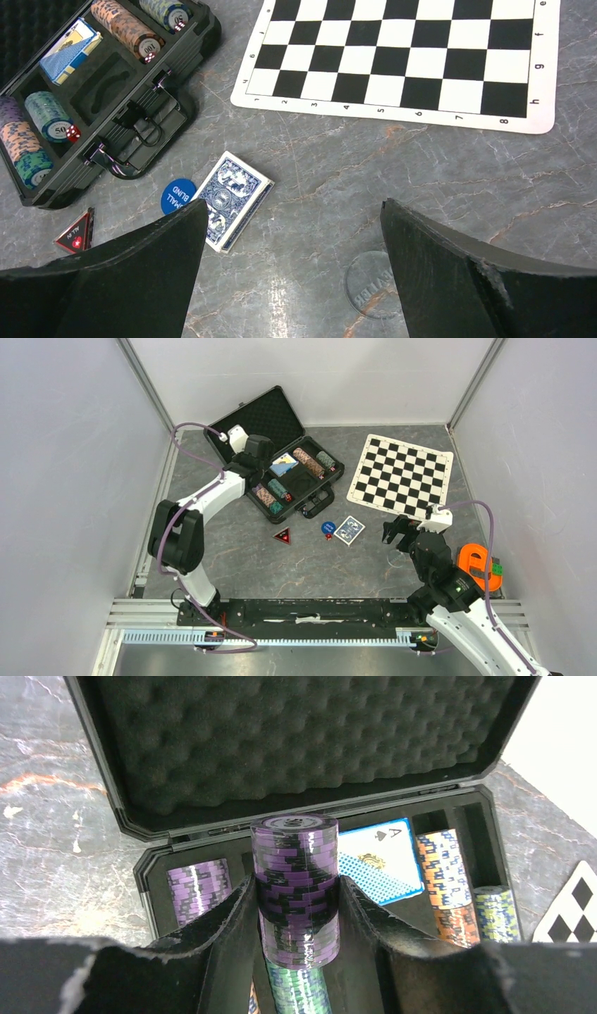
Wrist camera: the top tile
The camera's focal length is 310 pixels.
range to the red-and-black triangle at <76, 234>	38cm.
the deck at <232, 201> left or right of hand	Left.
forward reach from the jaw tips to the round blue button at <176, 195>	12cm.
the deck at <232, 201> z-depth	32cm.
the red-and-black triangle at <76, 234> left/right from fingers	Left by 28cm.
